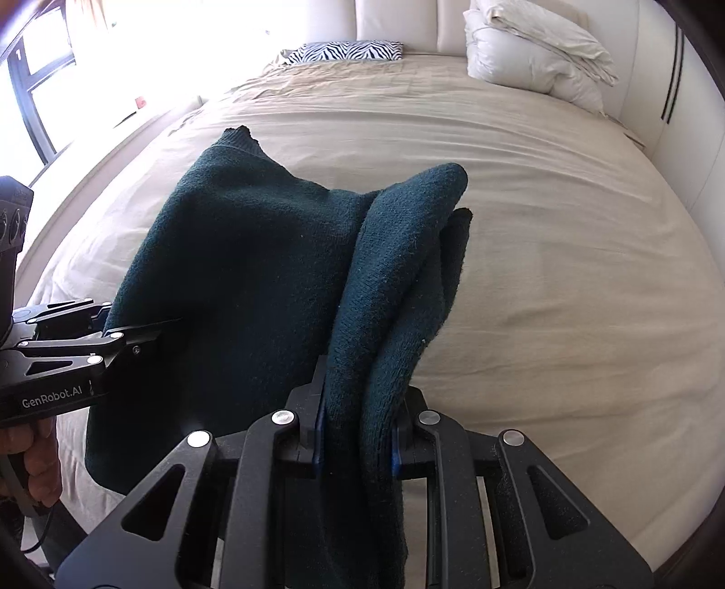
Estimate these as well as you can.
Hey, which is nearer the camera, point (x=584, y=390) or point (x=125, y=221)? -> Point (x=584, y=390).
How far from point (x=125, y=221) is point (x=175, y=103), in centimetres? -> 148.3 centimetres.
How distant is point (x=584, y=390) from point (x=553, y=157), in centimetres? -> 46.1 centimetres.
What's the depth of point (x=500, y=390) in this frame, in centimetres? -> 21.8 centimetres.
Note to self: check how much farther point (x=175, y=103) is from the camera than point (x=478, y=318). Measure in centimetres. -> 92.4 centimetres.
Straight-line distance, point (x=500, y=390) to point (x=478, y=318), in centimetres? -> 7.5 centimetres.
